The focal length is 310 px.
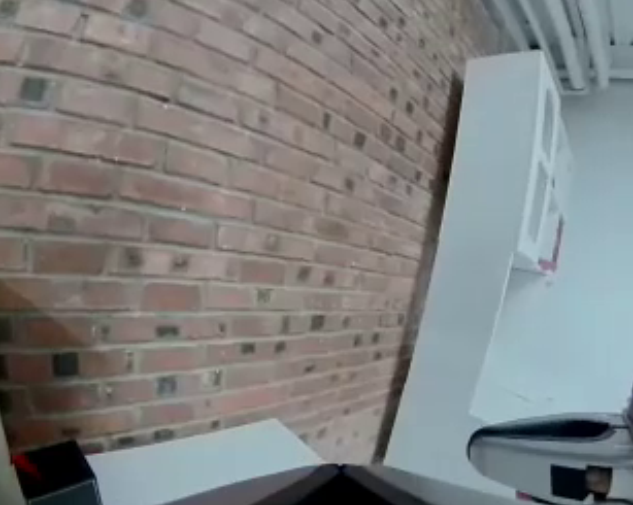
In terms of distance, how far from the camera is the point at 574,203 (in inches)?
60.51

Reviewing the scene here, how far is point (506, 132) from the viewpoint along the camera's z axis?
0.852 m

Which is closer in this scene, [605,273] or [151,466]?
[151,466]

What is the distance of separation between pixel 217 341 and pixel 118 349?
18.8 cm

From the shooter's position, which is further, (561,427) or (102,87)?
(102,87)

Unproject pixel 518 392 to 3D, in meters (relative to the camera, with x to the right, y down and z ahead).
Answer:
(0.831, 0.555, 1.032)

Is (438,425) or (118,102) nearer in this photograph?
(118,102)

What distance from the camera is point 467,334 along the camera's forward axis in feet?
2.777

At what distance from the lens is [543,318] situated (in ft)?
4.719

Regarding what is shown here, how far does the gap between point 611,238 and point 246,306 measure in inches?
77.22

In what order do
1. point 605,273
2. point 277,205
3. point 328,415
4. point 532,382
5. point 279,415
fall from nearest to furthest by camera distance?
point 277,205 → point 279,415 → point 328,415 → point 532,382 → point 605,273

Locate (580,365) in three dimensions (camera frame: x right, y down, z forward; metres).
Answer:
(1.476, 0.584, 1.306)

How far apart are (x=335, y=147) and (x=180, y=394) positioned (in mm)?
636

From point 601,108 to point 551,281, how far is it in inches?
49.08

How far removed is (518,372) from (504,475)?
146.4 cm

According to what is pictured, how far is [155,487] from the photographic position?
386 millimetres

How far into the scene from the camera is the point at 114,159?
451 millimetres

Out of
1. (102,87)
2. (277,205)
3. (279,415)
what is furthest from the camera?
(279,415)

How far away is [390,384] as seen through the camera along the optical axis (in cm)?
103.6

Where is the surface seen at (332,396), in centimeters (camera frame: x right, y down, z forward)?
(4.4, 42.1, 84.2)

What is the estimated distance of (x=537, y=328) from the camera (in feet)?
4.431

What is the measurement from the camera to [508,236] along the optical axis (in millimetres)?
806

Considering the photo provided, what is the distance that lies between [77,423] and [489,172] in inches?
46.57
